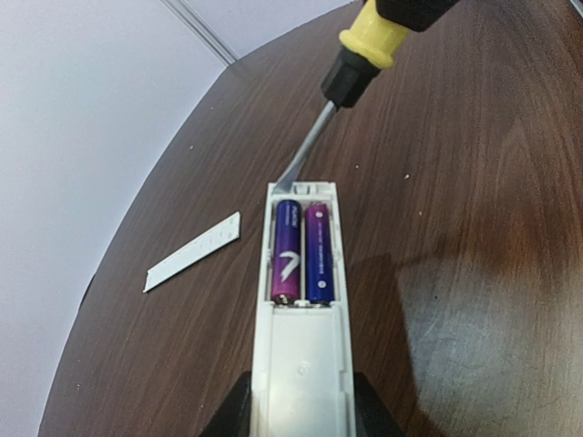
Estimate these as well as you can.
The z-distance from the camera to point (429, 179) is 0.168 metres.
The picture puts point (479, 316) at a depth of 0.115 metres.
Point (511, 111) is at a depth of 0.153 metres.
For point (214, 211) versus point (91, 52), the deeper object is point (91, 52).
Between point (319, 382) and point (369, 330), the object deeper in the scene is point (369, 330).
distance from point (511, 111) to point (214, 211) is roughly 0.273 metres
